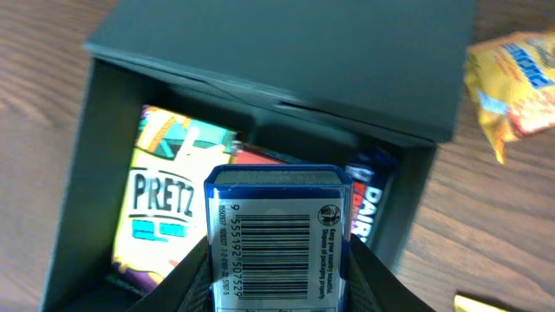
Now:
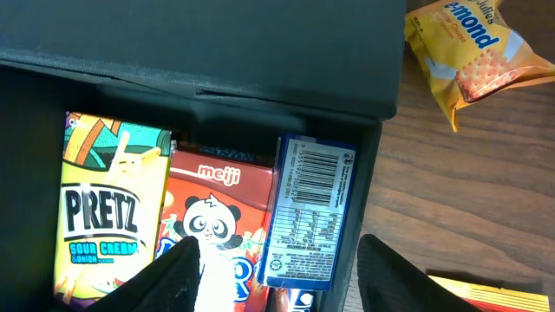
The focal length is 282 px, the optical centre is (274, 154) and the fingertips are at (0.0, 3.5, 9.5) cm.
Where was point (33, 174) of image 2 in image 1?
[112, 156]
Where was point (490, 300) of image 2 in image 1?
out of view
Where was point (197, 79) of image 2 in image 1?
[280, 92]
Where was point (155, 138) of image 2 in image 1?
[221, 136]
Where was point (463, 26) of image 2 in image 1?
[518, 66]
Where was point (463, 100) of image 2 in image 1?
[513, 134]
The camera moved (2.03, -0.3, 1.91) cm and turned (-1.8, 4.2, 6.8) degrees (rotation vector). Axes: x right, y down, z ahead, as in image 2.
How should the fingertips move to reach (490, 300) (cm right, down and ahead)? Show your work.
Same point in image 1: out of view, so can't triangulate
Depth ≈ 16.9 cm
Right of the camera ≈ 13.1 cm
Down from the camera ≈ 8.8 cm
Offset = (right, down, depth) - fingertips = (13.1, 8.8, 16.9) - (0.0, 3.5, 9.5) = (13.1, 5.3, 7.4) cm
Between the fingers? no
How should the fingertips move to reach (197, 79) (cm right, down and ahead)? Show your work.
Same point in image 1: (280, 92)
Lens distortion: small
Without the rotation = (280, 92) rotated by (1.8, -4.2, -6.8) degrees = (251, 83)
Shift in x = 251 - 197 = 54 px
Pixels from centre = 251 - 274 = -23 px
Depth = (focal length · move right - pixels from centre · move ahead) / shift = (282 · 2.03 - (-23) · 1.91) / 54 = (572.46 - (-43.93)) / 54 = 616.39 / 54 = 11.4 cm
Right of the camera = (x - centre x) · depth / focal length = (197 - 274) · 11.4 / 282 = -3.1 cm
Down from the camera = (y - centre y) · depth / focal length = (79 - 154) · 11.4 / 282 = -3.0 cm
Offset = (right, down, depth) - fingertips = (-3.1, -3.0, 11.4) - (0.0, 3.5, 9.5) = (-3.1, -6.5, 1.9) cm
Between the fingers? no
